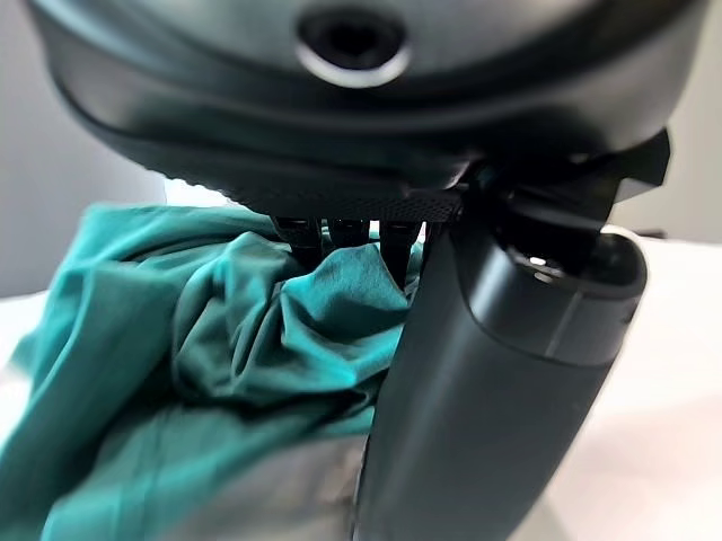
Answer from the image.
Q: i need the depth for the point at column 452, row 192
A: 7.1 centimetres
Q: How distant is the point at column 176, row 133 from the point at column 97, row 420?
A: 9.8 centimetres
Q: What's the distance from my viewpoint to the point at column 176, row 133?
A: 5.3 centimetres
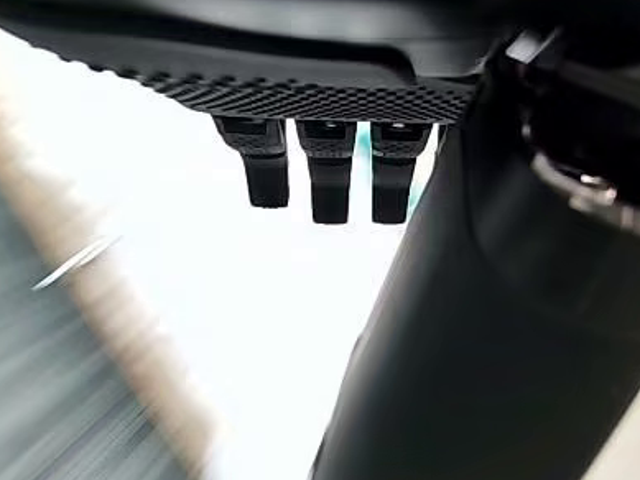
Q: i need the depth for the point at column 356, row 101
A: 8.3 centimetres
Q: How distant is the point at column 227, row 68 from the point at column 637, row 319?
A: 6.0 centimetres
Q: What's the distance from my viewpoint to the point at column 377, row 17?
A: 5.3 centimetres
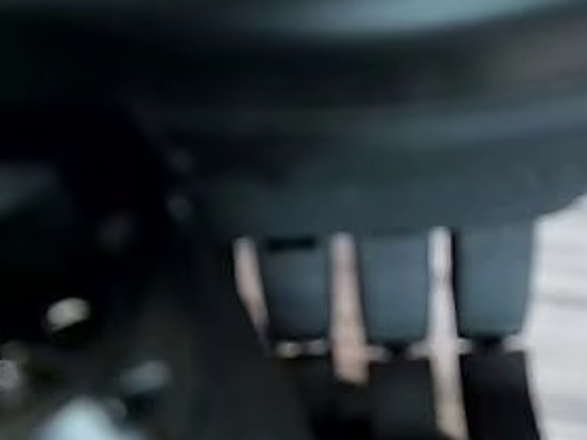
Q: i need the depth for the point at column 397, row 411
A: 13.6 centimetres
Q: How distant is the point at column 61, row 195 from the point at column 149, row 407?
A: 1.9 centimetres
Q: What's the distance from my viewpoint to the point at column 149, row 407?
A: 5.5 centimetres
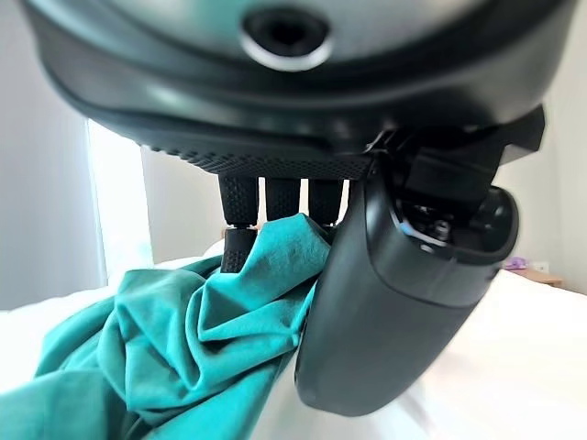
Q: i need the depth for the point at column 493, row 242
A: 5.1 centimetres
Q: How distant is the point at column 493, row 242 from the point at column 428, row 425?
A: 12.3 centimetres
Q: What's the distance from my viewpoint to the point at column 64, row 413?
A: 8.4 centimetres
